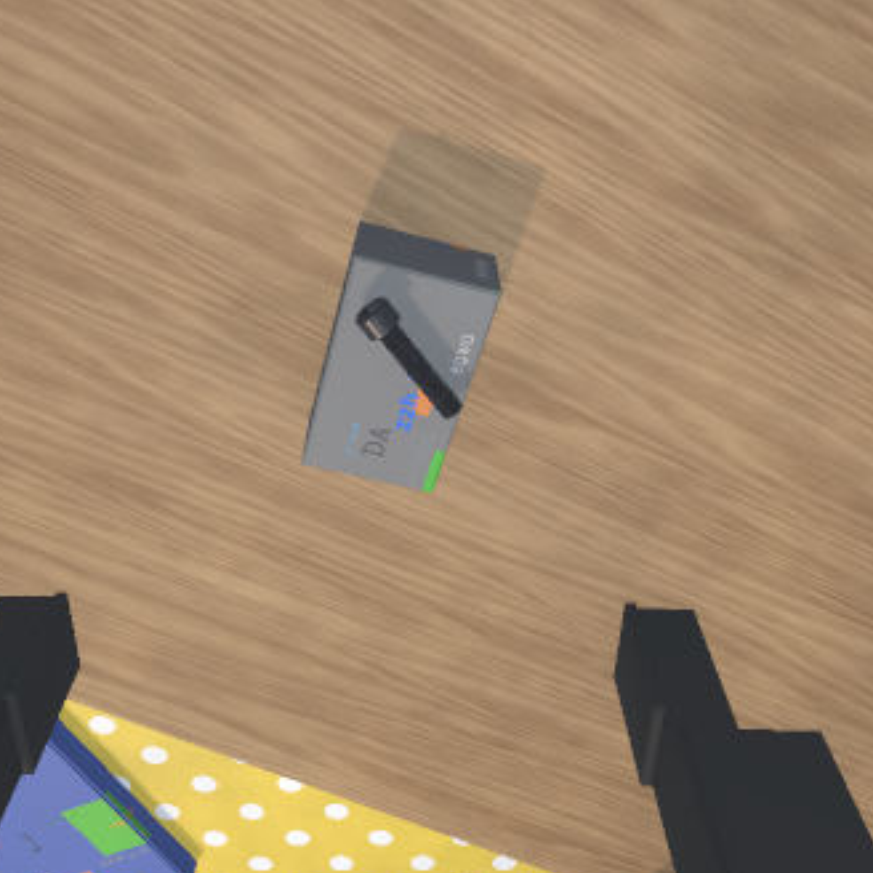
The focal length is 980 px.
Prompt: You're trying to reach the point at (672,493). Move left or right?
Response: right

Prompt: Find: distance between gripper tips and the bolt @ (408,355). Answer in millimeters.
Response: about 83 mm

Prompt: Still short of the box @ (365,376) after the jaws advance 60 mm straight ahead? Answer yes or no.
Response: yes

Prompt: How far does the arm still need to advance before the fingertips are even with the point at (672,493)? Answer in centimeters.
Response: about 11.6 cm

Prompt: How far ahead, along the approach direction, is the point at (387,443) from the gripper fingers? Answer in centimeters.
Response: about 9.0 cm

